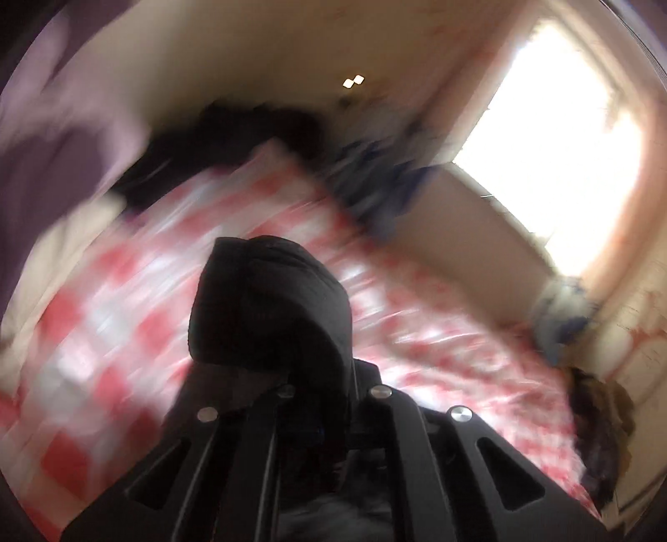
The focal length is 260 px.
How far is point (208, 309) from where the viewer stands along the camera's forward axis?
0.09 meters

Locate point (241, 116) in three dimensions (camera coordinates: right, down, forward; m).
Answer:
(-0.219, -0.387, 0.488)

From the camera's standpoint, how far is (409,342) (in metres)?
0.61

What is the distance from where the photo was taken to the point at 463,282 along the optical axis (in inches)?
39.95

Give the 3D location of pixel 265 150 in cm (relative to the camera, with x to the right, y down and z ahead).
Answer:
(-16.8, -31.3, 55.0)

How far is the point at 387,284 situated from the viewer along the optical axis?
0.70m

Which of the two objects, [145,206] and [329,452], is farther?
[145,206]

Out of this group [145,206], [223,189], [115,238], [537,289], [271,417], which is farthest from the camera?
[537,289]

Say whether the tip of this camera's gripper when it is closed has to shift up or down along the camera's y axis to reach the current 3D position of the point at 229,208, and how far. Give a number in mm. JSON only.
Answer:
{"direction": "up", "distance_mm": 186}

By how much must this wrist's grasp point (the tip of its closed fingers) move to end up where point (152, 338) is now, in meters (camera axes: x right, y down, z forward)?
(-0.228, 0.038, 0.127)

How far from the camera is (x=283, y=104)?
0.75 metres

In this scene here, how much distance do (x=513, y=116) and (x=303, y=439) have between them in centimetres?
126.8

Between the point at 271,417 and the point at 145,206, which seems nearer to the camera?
the point at 271,417

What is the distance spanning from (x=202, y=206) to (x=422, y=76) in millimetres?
762

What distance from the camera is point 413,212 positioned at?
90.6 cm

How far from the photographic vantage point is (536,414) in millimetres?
639

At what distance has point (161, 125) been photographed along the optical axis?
0.41m

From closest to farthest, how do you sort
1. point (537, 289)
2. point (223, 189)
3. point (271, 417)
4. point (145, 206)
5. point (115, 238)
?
point (271, 417) → point (115, 238) → point (145, 206) → point (223, 189) → point (537, 289)

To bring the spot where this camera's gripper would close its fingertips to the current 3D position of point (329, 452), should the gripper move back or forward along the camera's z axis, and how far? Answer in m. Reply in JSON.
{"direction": "back", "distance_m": 0.056}

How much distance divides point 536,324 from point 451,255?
0.66 m

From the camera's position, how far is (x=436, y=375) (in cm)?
58.9

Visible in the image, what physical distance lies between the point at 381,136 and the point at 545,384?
3.722ft

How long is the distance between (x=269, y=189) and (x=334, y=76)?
1.781 ft

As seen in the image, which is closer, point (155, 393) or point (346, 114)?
point (155, 393)

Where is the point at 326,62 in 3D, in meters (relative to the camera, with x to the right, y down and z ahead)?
(-0.030, -0.779, 0.676)

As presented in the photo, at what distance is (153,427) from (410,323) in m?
0.59

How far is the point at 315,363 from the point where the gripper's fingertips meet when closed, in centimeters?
4.8
